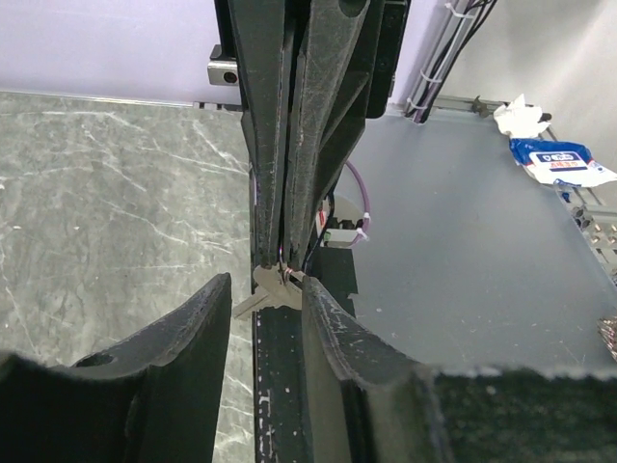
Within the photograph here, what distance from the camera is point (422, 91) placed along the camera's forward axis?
72.6 cm

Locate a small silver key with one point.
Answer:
(266,289)

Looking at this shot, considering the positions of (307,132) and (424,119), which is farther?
(424,119)

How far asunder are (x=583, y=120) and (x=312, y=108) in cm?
121.3

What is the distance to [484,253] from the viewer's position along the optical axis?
588mm

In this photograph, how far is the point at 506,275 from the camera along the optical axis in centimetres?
57.0

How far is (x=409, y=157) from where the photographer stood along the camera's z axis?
2.257 feet

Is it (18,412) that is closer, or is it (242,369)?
(18,412)

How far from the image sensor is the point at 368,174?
641 millimetres

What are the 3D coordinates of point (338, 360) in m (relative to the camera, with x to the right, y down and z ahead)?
(0.005, 0.023, 0.076)

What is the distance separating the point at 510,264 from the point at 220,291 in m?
0.553

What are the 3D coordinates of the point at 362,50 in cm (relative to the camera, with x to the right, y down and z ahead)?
(1.9, -6.4, 15.0)

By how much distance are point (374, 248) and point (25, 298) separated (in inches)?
16.19

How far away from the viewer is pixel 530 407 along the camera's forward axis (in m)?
0.033

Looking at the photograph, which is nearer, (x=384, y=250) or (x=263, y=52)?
(x=263, y=52)

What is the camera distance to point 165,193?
547mm

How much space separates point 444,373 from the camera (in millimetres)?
35

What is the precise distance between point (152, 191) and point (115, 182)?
52 mm
